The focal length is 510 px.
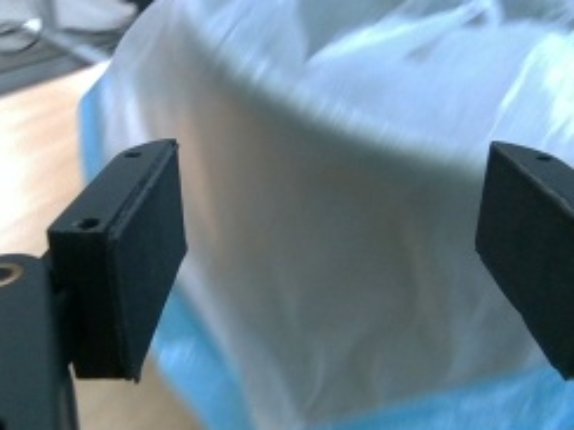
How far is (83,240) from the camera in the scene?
0.07 m

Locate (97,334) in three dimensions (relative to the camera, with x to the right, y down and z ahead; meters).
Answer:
(-0.029, 0.018, 0.080)

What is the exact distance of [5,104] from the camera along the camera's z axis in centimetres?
47.7

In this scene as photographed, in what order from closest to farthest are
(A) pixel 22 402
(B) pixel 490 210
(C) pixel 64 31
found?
(A) pixel 22 402 → (B) pixel 490 210 → (C) pixel 64 31

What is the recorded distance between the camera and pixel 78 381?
279 mm

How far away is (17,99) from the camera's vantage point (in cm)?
48.7

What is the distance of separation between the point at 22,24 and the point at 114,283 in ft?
7.54

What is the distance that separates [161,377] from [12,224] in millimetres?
166

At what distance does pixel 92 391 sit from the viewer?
0.905 feet

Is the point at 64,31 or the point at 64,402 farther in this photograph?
the point at 64,31

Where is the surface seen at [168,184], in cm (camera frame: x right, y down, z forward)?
(-2.3, -0.6, 9.9)

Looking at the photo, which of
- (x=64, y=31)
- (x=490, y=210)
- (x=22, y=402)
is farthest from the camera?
(x=64, y=31)

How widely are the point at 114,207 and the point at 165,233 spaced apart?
0.062 ft

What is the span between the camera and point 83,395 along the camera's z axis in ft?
0.90

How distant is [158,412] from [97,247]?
222 mm

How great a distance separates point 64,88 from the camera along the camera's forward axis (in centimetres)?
51.2

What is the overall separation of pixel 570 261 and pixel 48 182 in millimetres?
396

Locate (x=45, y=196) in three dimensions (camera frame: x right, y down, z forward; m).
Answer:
(-0.181, -0.014, 0.388)

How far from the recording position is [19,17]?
6.756 feet

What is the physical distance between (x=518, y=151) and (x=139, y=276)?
0.08 m

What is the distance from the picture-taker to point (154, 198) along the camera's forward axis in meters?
0.09

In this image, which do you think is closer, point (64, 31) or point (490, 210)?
point (490, 210)
